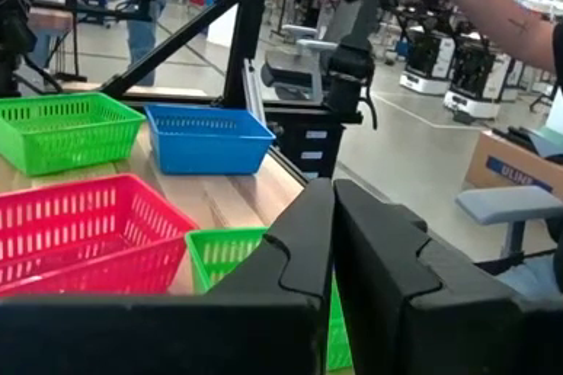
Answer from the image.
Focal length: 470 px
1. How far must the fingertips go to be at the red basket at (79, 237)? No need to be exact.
about 37 centimetres
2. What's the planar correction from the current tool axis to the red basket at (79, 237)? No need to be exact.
left: 20 centimetres; down: 18 centimetres
